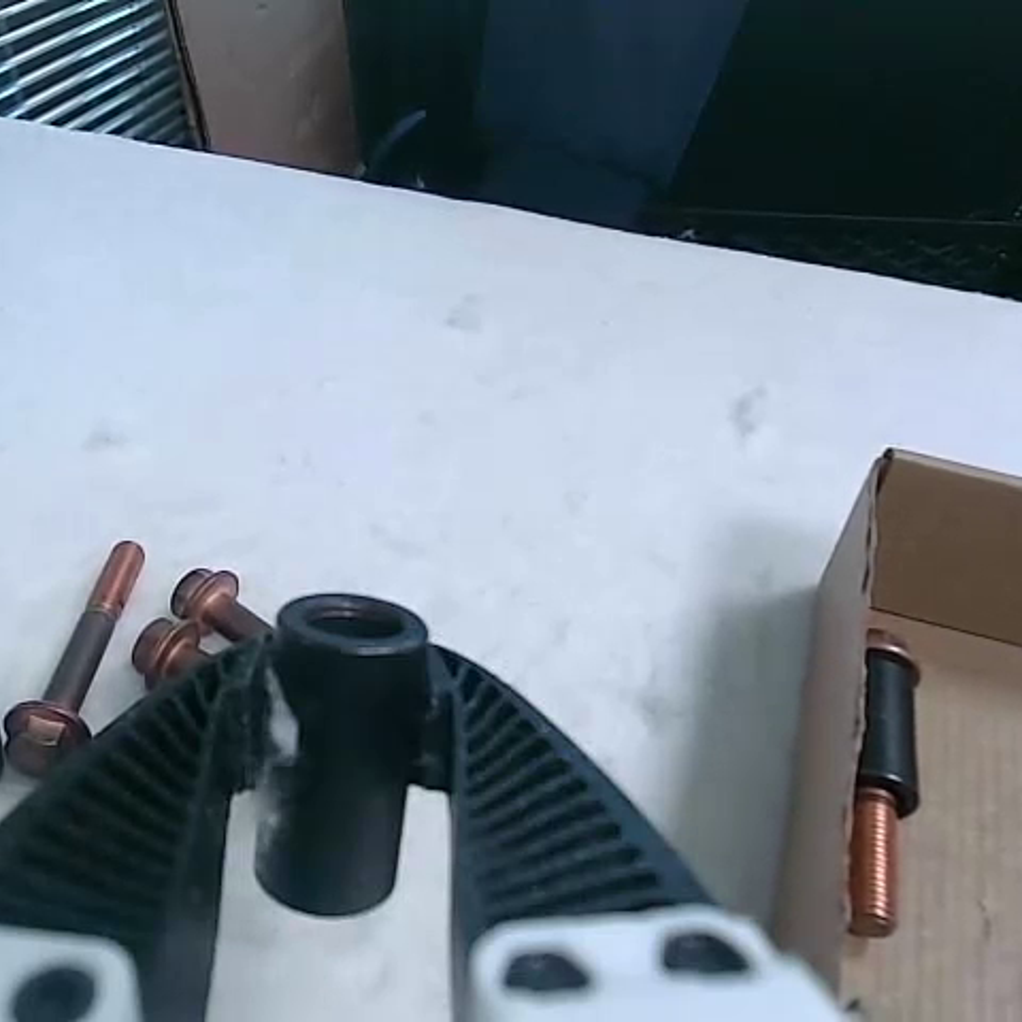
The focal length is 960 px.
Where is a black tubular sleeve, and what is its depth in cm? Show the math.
Position in the image: (337, 820)
Opposite edges: (335, 915), (357, 597)
Apparent size = √((357 − 335)² + (915 − 597)²) = 319 px
Actual size ≈ 4.4 cm
Depth = focal length × actual size ÷ apparent size = 960 × 4.4 ÷ 319 = 13.2 cm
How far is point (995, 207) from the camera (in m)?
0.650
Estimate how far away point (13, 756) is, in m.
0.220
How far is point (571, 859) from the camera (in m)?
0.093
